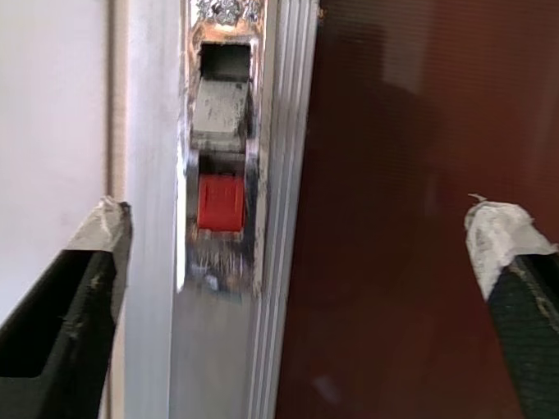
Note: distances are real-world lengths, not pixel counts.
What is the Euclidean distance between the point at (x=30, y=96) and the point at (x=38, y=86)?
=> Roughly 1.1 cm
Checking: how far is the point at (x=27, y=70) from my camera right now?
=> Roughly 39.8 cm
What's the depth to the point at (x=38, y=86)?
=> Roughly 39.9 cm
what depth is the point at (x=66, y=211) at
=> Roughly 42.1 cm
